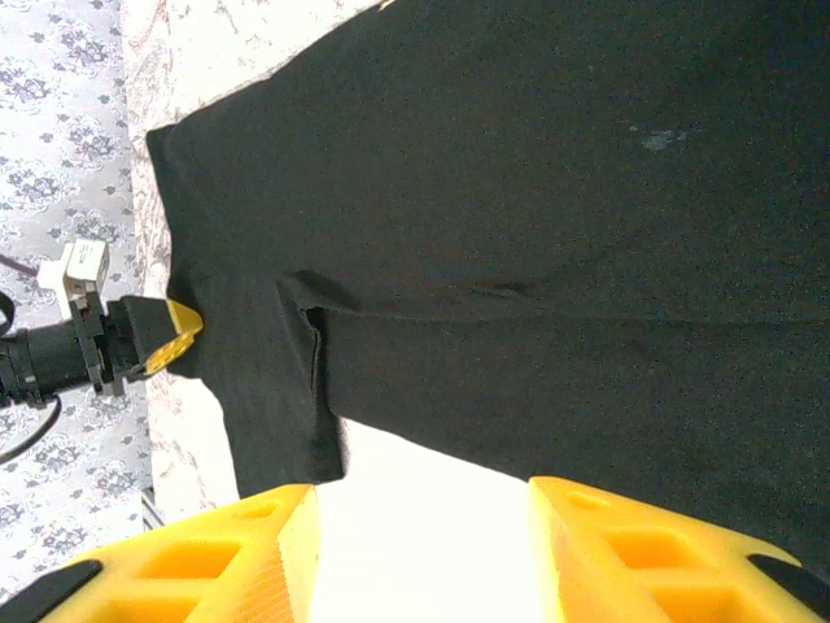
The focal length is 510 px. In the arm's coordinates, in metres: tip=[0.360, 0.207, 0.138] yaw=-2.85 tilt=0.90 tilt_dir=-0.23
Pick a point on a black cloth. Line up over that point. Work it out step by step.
Black cloth: pixel (511, 234)
Spot straight below the gripper: (678, 399)
Error right in the image ≈ -0.067 m
Error up in the image ≈ 0.063 m
Image right, in the arm's axes = (cos(yaw), sin(yaw)) = (cos(-2.85), sin(-2.85)) = (-0.958, -0.287)
Image up, in the arm's axes = (-sin(yaw), cos(yaw)) = (0.287, -0.958)
Move = error right · image right + error up · image up = -0.067 · (-0.958, -0.287) + 0.063 · (0.287, -0.958) = (0.082, -0.041) m
Goal = tip + move = (0.360, 0.207) + (0.082, -0.041) = (0.442, 0.166) m
Distance to move = √(0.082² + (-0.041)²) = 0.092 m
Lined up before the move (within 0.02 m)? 0.092 ≥ 0.02, so no
